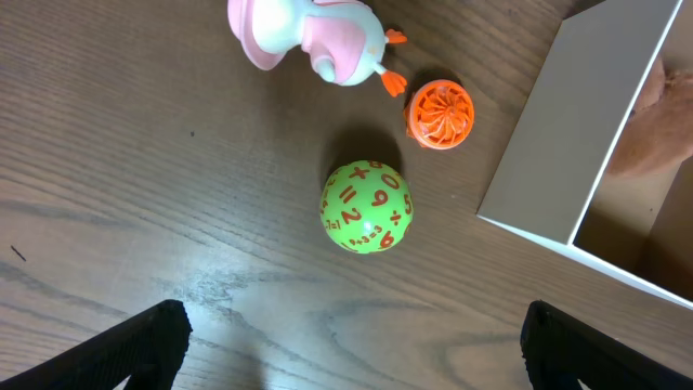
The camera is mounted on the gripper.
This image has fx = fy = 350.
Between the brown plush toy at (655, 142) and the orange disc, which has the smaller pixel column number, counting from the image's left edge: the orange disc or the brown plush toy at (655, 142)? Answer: the orange disc
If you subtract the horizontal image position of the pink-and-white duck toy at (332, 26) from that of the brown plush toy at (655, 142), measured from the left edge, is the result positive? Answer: yes
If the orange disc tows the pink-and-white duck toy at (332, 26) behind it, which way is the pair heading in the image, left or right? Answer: right
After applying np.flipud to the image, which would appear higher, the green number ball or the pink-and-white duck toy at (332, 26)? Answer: the green number ball
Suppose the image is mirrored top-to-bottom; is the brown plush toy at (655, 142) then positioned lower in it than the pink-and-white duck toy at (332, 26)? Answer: no
